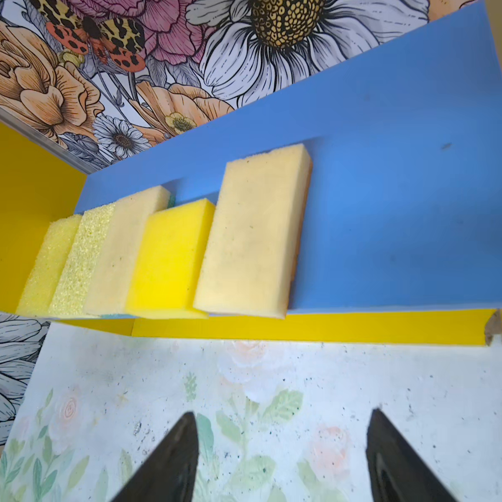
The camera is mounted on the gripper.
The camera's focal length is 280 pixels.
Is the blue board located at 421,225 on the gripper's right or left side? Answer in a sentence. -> Relative to the gripper, the blue board located at 421,225 is on the right.
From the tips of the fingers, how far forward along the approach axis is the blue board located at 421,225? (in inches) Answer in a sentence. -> The gripper's remaining advance to be level with the blue board located at 421,225 is 3.6 inches.
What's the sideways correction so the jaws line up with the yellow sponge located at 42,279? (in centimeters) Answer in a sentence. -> To be in line with the yellow sponge located at 42,279, the fingertips should slide 27.5 centimeters to the left.
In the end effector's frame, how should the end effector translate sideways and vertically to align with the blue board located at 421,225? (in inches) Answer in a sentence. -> The sideways and vertical offset from the gripper's axis to the blue board located at 421,225 is 3.2 inches to the right and 1.3 inches up.
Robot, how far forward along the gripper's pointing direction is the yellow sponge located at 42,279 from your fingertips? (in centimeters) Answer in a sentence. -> Looking down the gripper's axis, the fingertips are behind the yellow sponge located at 42,279 by 22.7 centimeters.
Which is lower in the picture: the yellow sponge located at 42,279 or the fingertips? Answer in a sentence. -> The fingertips are lower in the picture.
